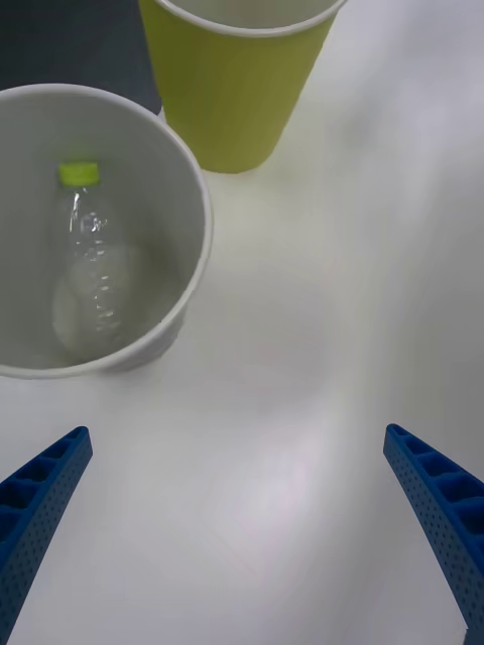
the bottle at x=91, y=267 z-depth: 0.47 m
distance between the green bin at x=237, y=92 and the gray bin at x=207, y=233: 0.20 m
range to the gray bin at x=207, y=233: 0.26 m
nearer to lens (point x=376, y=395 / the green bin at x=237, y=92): the green bin at x=237, y=92
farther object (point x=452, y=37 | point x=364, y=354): point x=452, y=37
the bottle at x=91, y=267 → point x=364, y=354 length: 0.35 m
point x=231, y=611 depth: 0.42 m
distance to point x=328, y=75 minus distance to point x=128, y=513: 0.17 m
